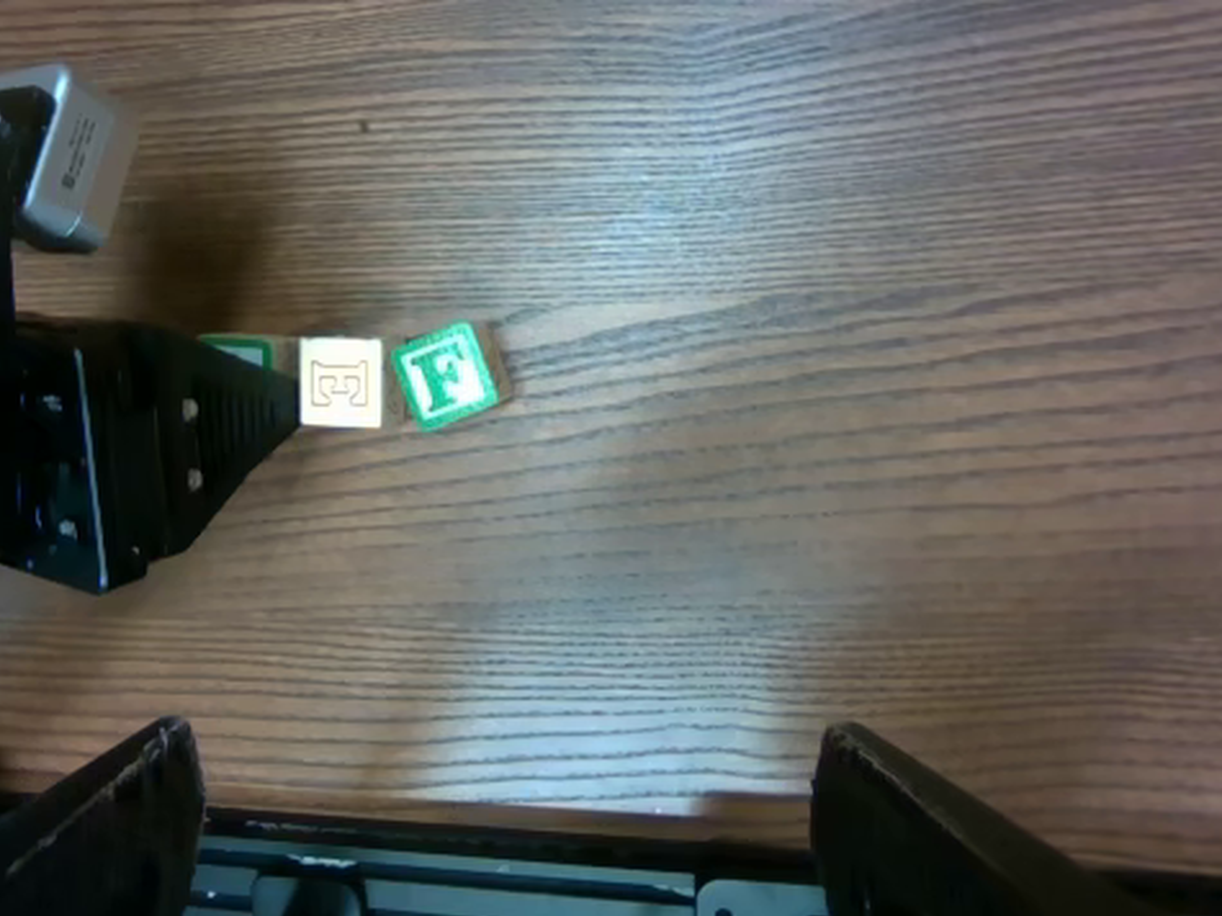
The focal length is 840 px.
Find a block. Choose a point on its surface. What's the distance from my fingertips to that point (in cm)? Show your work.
Where the fingertips would meet: at (500, 766), depth ≈ 9.5 cm
Block: at (448, 364), depth ≈ 27.9 cm
Ahead = object depth − fingertip depth = 27.9 − 9.5 = 18.4 cm
Right of the fingertips ≈ -1.8 cm
Down from the fingertips ≈ -6.7 cm
Distance = √(ahead² + right² + down²) = √(18.4² + (-1.8)² + (-6.7)²) = 19.7 cm
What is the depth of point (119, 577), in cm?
21.4
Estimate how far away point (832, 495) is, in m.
0.29
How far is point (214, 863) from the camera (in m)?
0.34
